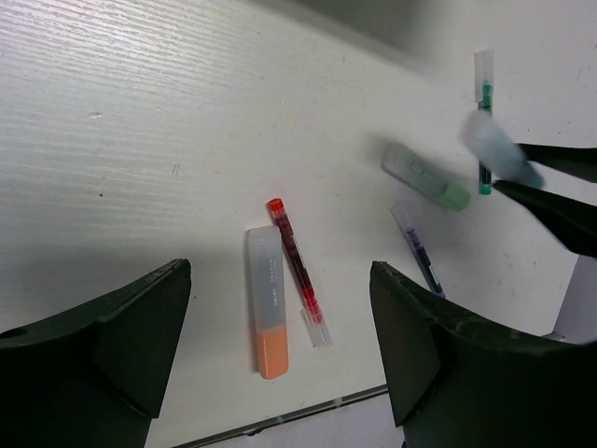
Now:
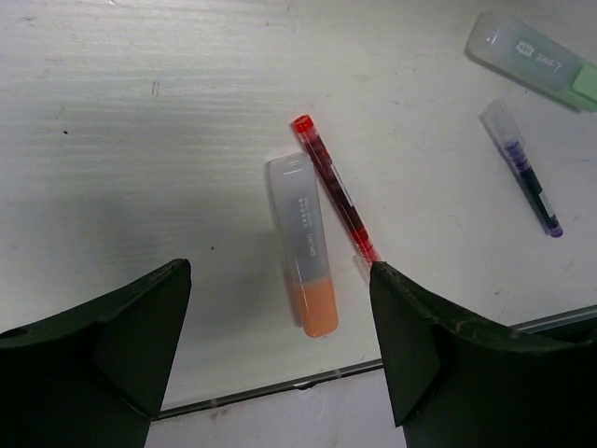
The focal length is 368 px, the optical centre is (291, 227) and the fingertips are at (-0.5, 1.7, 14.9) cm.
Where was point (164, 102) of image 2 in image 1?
[180, 179]
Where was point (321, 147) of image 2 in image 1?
[286, 222]
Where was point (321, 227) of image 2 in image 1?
[282, 283]
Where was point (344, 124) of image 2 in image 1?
[303, 207]
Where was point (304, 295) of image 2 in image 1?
[264, 340]
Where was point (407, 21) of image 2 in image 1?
[346, 143]
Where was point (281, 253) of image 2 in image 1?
[248, 305]
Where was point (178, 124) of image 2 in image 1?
[187, 197]
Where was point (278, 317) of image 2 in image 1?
[239, 364]
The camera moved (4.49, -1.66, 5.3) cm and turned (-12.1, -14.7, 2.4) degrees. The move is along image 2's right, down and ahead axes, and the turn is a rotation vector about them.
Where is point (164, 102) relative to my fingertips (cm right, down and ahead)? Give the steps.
Match in image 1: (180, 179)
Lens distortion: small
With the camera's turn undone = (180, 179) rotated by (12.1, 14.7, -2.4) degrees = (271, 103)
Parallax in x = 271 - 164 = 107 px
Pixels from centre = 271 - 291 = -20 px
Depth = (focal length * move right - pixels from centre * move ahead) / parallax = (368 * 4.49 - (-20) * 5.3) / 107 = (1652.32 - (-106)) / 107 = 1758.32 / 107 = 16.4 cm
Right of the camera = (x - centre x) * depth / focal length = (164 - 291) * 16.4 / 368 = -5.7 cm
Down from the camera = (y - centre y) * depth / focal length = (102 - 227) * 16.4 / 368 = -5.6 cm
From the fingertips = (right, down, depth) - fingertips = (-5.7, -5.6, 16.4) - (-0.5, 1.7, 14.9) = (-5.2, -7.3, 1.5) cm
Between the fingers? no
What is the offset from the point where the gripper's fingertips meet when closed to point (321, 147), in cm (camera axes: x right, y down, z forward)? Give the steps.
Match in image 1: (286, 222)
Lens distortion: small
With the camera's turn undone = (286, 222) rotated by (12.1, 14.7, -2.4) degrees = (382, 139)
Parallax in x = 382 - 321 = 61 px
Pixels from centre = 382 - 291 = 91 px
Depth = (focal length * move right - pixels from centre * move ahead) / parallax = (368 * 4.49 - 91 * 5.3) / 61 = (1652.32 - 482.3) / 61 = 1170.02 / 61 = 19.2 cm
Right of the camera = (x - centre x) * depth / focal length = (321 - 291) * 19.2 / 368 = 1.6 cm
Down from the camera = (y - centre y) * depth / focal length = (147 - 227) * 19.2 / 368 = -4.2 cm
From the fingertips = (right, down, depth) - fingertips = (1.6, -4.2, 19.2) - (-0.5, 1.7, 14.9) = (2.1, -5.9, 4.3) cm
Between the fingers? no
